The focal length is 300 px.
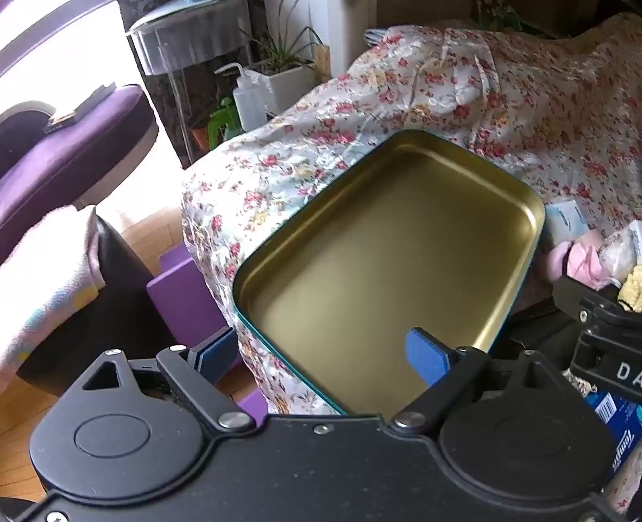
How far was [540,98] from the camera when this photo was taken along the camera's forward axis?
30.4cm

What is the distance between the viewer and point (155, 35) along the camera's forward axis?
45.6cm

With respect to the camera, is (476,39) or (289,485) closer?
(289,485)

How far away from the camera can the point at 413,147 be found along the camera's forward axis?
13.42 inches

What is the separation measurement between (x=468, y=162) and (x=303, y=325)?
0.259 meters

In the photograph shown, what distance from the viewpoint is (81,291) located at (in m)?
0.324

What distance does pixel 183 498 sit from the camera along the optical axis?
36 millimetres

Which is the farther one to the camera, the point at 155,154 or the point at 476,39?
the point at 155,154

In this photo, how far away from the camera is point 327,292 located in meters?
0.262

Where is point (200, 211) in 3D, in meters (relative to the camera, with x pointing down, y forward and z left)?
(-0.067, 0.372, 0.165)

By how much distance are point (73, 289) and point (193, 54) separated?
1.872 ft

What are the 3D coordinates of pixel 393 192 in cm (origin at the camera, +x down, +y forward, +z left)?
(-7.6, 31.4, -7.5)

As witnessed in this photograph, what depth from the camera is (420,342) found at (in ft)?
0.376

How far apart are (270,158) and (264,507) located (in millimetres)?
374

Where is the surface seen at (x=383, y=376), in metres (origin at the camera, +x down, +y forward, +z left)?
(0.090, 0.222, -0.047)

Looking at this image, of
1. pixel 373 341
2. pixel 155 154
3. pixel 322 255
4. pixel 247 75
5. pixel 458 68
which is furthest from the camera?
pixel 155 154

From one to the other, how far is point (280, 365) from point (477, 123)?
386 mm

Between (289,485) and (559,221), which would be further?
(559,221)

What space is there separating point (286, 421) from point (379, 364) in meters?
0.181

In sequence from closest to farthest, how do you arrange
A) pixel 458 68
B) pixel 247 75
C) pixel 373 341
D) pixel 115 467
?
pixel 115 467
pixel 373 341
pixel 458 68
pixel 247 75

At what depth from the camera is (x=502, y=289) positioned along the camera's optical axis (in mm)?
244

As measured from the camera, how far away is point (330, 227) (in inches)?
11.62

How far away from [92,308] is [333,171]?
0.403 m
